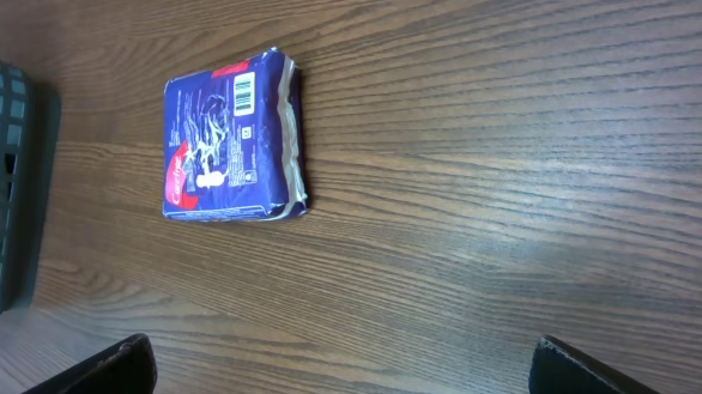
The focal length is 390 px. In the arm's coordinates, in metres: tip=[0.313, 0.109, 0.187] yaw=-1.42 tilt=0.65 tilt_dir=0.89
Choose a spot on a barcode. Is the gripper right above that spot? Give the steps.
Barcode: at (243, 79)
Going straight down, the gripper lands at: (471, 273)
Error right in the image ~ -0.159 m
Error up in the image ~ 0.145 m
Image right, in the arm's axes = (cos(yaw), sin(yaw)) = (cos(-1.42), sin(-1.42)) = (0.150, -0.989)
Image up, in the arm's axes = (-sin(yaw), cos(yaw)) = (0.989, 0.150)
Move = error right * image right + error up * image up = -0.159 * (0.150, -0.989) + 0.145 * (0.989, 0.150) = (0.120, 0.179) m
Goal = tip + move = (0.313, 0.109) + (0.120, 0.179) = (0.433, 0.288) m
Length of the move = sqrt(0.120**2 + 0.179**2) = 0.216 m
Lined up (within 0.02 m)? 0.216 >= 0.02, so no
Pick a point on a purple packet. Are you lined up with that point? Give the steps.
Purple packet: at (230, 105)
Going straight down, the gripper lands at: (471, 273)
Error right in the image ~ -0.171 m
Error up in the image ~ 0.126 m
Image right, in the arm's axes = (cos(yaw), sin(yaw)) = (cos(-1.42), sin(-1.42)) = (0.150, -0.989)
Image up, in the arm's axes = (-sin(yaw), cos(yaw)) = (0.989, 0.150)
Move = error right * image right + error up * image up = -0.171 * (0.150, -0.989) + 0.126 * (0.989, 0.150) = (0.099, 0.188) m
Goal = tip + move = (0.313, 0.109) + (0.099, 0.188) = (0.412, 0.297) m
Length of the move = sqrt(0.099**2 + 0.188**2) = 0.212 m
Lined up (within 0.02 m)? 0.212 >= 0.02, so no
